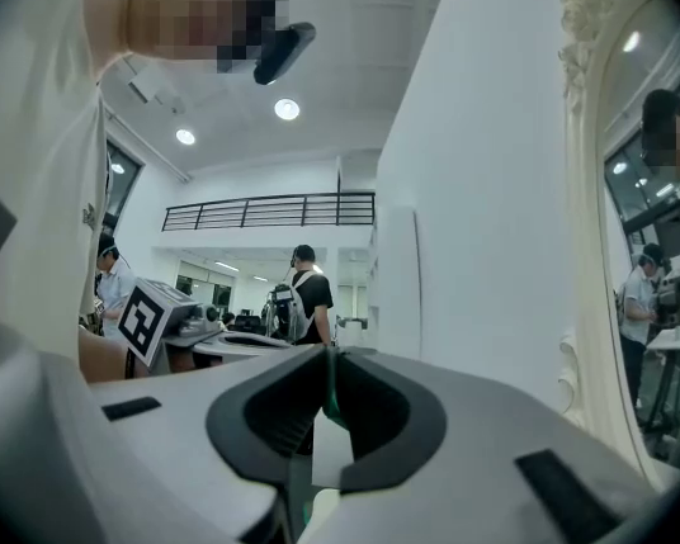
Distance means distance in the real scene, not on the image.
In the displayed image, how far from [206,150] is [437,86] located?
5.708m

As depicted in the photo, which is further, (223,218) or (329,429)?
(223,218)

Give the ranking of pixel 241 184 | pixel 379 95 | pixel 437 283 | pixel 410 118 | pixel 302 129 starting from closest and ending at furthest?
1. pixel 437 283
2. pixel 410 118
3. pixel 379 95
4. pixel 302 129
5. pixel 241 184

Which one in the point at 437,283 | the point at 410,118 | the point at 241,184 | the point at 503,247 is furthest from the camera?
the point at 241,184

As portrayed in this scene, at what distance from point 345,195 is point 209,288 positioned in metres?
5.079

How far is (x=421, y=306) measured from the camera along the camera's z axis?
3.543 ft

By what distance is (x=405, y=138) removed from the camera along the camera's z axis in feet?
4.194

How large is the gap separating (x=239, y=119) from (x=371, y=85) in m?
3.025

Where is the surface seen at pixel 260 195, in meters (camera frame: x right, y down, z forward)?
(-1.906, -1.811, 4.138)

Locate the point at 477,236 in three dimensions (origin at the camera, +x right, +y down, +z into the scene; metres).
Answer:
(0.441, -0.104, 0.534)

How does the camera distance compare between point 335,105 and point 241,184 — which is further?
point 241,184

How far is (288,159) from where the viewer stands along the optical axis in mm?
4194

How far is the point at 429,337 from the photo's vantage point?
93.4cm

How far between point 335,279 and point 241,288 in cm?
345.7

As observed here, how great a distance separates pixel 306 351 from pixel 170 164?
6.554 metres

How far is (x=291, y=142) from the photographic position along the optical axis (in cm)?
389.1

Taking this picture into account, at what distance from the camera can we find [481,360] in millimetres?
490

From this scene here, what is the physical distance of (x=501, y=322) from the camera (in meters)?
0.420

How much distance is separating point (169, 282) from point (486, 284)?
7.167 meters

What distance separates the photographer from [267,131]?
141.52 inches

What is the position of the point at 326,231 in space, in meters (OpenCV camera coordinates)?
(-0.262, -0.805, 3.720)

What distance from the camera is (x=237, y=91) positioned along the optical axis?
264.4 cm

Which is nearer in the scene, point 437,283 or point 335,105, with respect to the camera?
point 437,283
